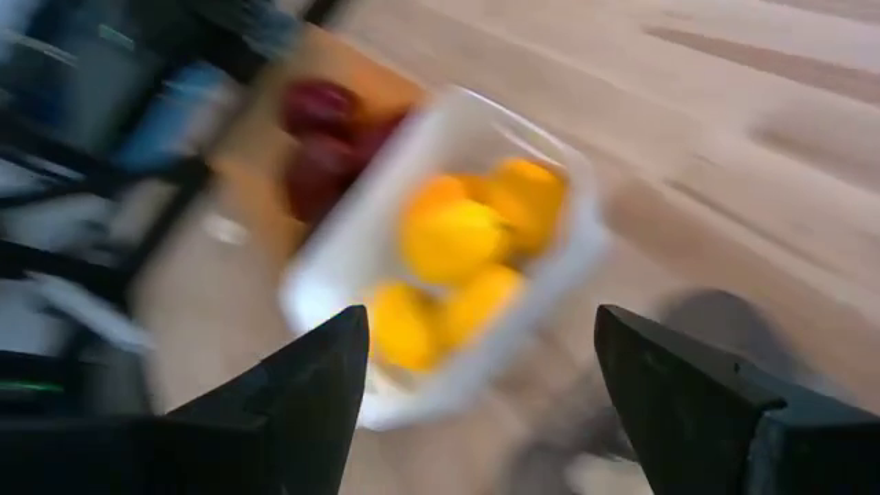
Question: How far do the arm's fingertips sit from the yellow lemon located at x=472, y=307?
(A) 48.0 cm (B) 16.4 cm (C) 28.0 cm
Answer: B

